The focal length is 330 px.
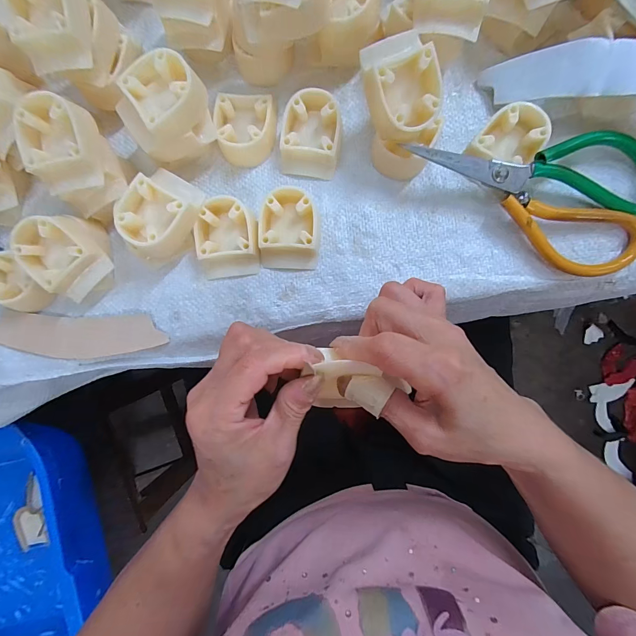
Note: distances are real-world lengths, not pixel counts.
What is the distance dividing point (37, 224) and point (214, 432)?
0.210 meters

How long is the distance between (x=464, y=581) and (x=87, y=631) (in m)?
0.250

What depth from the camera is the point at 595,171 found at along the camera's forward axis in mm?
259

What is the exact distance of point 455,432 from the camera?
174 mm

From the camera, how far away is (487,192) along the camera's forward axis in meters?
0.264

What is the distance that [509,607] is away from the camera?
0.193 meters

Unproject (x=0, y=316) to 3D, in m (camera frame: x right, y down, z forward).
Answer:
(-0.265, -0.001, 0.278)

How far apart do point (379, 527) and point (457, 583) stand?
0.059 m

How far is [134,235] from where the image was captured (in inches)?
10.16

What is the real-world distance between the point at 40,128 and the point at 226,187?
0.431ft

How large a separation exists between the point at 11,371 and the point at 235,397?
0.780 feet

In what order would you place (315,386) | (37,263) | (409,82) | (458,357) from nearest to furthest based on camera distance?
(458,357), (315,386), (409,82), (37,263)

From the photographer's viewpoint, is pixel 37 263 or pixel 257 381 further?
pixel 37 263

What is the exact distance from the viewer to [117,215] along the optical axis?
244 mm

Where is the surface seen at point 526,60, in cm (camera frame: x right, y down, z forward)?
(15.6, -19.3, 25.0)

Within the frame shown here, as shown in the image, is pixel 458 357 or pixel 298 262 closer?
pixel 458 357

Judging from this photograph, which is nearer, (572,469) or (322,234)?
(572,469)

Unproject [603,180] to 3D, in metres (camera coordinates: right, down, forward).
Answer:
(0.220, -0.106, 0.257)

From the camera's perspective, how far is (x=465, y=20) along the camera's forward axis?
0.747 feet

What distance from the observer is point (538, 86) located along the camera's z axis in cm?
24.9

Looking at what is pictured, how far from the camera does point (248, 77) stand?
284mm

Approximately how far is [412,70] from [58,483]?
0.533m

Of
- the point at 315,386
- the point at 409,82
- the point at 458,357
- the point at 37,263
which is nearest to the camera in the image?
the point at 458,357
